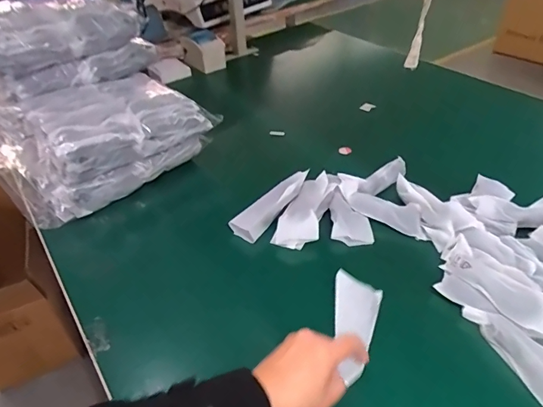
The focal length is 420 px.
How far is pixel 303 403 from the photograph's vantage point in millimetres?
370

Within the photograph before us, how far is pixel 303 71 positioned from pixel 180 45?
38.9 cm

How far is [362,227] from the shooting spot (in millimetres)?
619

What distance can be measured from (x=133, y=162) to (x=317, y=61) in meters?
0.813

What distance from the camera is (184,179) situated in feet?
2.574

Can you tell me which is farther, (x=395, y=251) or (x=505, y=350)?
(x=395, y=251)

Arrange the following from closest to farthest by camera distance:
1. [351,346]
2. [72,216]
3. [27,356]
[351,346] → [72,216] → [27,356]

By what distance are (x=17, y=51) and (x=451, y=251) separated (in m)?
0.730

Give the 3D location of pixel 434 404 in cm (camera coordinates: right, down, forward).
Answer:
(23.1, 28.5, 59.3)

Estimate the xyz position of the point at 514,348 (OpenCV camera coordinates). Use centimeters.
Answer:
(26.2, 15.6, 45.1)

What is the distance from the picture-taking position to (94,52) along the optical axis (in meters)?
0.754

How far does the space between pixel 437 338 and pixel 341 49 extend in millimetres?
967

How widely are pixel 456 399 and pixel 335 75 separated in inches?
39.72

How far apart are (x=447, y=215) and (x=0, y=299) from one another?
1088mm

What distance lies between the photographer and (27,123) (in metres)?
0.677

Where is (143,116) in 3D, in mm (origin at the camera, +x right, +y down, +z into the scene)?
(-207, -141, 679)

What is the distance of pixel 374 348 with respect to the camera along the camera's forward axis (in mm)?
615

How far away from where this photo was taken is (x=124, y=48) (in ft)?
2.593

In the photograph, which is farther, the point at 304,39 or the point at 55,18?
the point at 304,39

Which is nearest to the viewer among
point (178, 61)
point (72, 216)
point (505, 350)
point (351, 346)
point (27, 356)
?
point (351, 346)

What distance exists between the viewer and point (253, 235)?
0.615 metres

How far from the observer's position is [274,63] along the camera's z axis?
125.9cm

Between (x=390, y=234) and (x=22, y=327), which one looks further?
(x=22, y=327)
